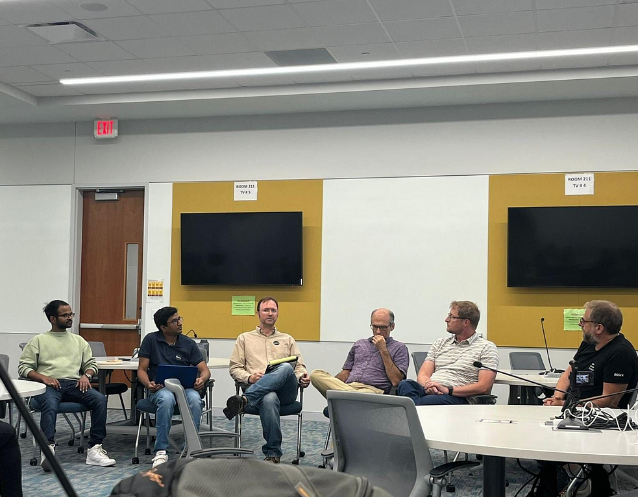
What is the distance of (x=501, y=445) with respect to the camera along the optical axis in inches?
107

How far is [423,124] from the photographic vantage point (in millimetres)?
7992

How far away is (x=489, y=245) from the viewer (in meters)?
7.72

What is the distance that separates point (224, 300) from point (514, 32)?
4236mm

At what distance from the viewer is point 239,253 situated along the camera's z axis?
8.28 m

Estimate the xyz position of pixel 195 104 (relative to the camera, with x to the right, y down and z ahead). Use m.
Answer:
(-1.32, -1.53, 7.99)

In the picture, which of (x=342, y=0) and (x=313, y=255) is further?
(x=313, y=255)

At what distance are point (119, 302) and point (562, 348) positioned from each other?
501 centimetres

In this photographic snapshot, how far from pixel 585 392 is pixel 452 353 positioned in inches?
41.9

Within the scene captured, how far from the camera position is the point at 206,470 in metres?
1.29

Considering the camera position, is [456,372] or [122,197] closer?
[456,372]

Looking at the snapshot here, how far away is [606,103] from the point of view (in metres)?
7.53

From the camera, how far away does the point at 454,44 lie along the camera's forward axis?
20.6 ft

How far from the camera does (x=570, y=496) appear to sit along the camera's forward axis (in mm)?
3764

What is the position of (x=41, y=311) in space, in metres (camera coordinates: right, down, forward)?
(-3.27, 0.75, 8.86)

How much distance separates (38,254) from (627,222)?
21.6ft

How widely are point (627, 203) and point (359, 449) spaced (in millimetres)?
5398

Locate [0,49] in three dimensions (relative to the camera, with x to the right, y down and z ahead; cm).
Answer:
(-281, -176, 661)

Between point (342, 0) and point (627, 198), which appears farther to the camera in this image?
point (627, 198)

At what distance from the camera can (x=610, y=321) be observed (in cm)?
423

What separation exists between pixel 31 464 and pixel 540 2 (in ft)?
16.5

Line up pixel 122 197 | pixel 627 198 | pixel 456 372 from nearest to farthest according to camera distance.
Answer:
1. pixel 456 372
2. pixel 627 198
3. pixel 122 197

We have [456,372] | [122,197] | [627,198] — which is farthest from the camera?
[122,197]
